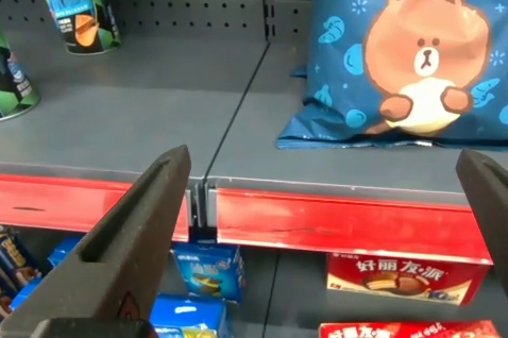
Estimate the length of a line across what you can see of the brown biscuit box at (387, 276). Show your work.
Physical size ≈ 26.7 cm
Edge pixels: (328, 272), (478, 284)
Size in the image = √((478 - 328)² + (284 - 272)²) = 150 px
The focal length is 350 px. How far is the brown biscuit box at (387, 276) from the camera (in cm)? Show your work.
Distance from the camera = focal length · physical size / size in the image = 350 · 26.7 / 150 = 62.3 cm
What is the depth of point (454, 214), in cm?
24.0
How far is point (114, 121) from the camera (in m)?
0.318
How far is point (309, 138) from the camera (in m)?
0.288
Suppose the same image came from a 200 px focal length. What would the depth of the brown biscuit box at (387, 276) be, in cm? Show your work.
Distance from the camera = focal length · physical size / size in the image = 200 · 26.7 / 150 = 35.6 cm
